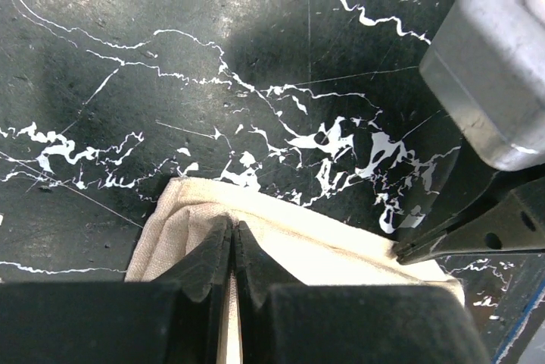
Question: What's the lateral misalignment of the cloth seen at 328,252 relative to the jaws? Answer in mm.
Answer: right: 55 mm

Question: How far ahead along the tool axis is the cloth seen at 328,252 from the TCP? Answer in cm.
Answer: 0.8 cm

